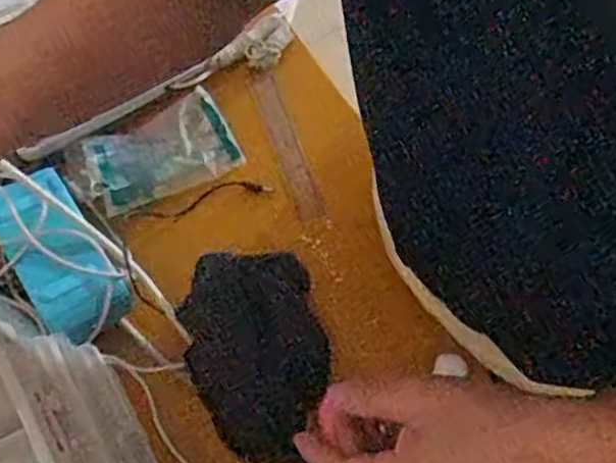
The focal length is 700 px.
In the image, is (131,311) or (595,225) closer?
(595,225)

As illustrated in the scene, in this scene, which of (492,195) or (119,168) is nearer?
(492,195)

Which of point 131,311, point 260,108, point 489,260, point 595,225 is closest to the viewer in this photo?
point 595,225

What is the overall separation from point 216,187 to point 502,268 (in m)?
0.280

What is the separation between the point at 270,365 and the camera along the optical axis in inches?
23.14

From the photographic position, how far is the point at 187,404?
0.575 meters

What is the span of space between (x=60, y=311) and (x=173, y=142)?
0.187m

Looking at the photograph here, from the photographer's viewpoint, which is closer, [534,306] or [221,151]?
[534,306]

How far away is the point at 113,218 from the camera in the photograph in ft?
2.025

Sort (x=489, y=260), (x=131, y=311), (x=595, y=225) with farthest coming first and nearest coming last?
1. (x=131, y=311)
2. (x=489, y=260)
3. (x=595, y=225)

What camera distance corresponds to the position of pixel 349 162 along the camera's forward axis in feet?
2.107

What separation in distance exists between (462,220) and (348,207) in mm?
172

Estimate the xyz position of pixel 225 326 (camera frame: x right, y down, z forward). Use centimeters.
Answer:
(-6.8, 7.9, 58.6)

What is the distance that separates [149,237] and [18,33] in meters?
0.300

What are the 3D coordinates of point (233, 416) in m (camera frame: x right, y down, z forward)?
(-0.060, 0.148, 0.568)

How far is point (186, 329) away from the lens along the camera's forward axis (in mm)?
574

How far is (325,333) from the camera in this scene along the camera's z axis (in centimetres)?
60.2

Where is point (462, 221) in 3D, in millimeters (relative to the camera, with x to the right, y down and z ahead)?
(104, -7, 480)

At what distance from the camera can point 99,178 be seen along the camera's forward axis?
604mm

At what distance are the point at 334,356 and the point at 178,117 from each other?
25.8cm

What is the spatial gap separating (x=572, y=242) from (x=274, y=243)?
26.7cm

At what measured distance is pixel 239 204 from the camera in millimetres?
639

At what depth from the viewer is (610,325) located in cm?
43.1
